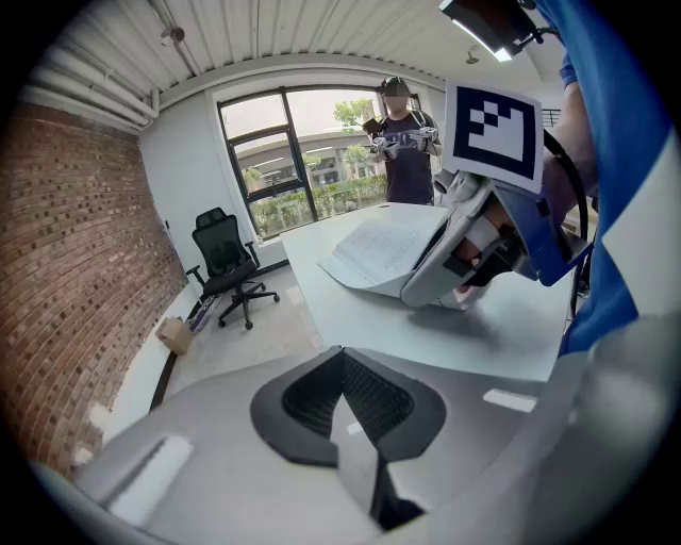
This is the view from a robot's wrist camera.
So how far away from us is the black office chair in this picture? I need it in m. Answer in JSON.
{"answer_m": 1.49}
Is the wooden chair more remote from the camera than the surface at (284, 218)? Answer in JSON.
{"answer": null}
